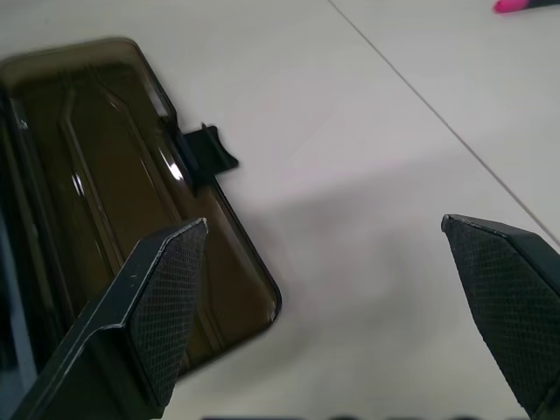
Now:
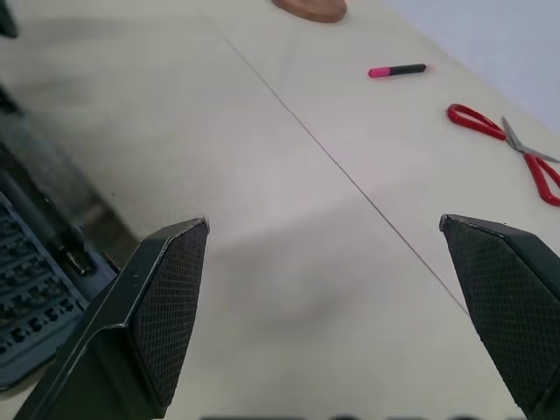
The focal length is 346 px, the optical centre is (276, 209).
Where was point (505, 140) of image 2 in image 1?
out of view
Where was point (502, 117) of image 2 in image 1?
out of view
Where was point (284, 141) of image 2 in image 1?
[384, 98]
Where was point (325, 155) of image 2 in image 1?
[441, 118]
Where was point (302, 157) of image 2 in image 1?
[409, 121]
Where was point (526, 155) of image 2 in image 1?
out of view
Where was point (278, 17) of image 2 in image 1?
out of view
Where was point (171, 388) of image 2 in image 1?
on the gripper
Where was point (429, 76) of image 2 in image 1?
out of view
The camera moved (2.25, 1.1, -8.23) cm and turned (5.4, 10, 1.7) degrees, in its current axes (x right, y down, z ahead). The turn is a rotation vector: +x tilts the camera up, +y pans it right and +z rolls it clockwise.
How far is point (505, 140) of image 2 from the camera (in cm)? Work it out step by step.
In image 1: out of view, so can't triangulate
Depth by eye ≈ 46.0 cm
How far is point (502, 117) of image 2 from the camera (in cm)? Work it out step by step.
In image 1: out of view, so can't triangulate
Depth by eye ≈ 49.3 cm
